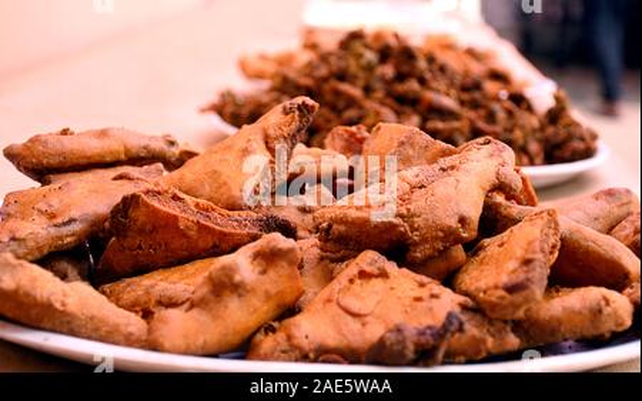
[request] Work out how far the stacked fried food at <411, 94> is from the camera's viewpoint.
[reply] approximately 85.8 centimeters
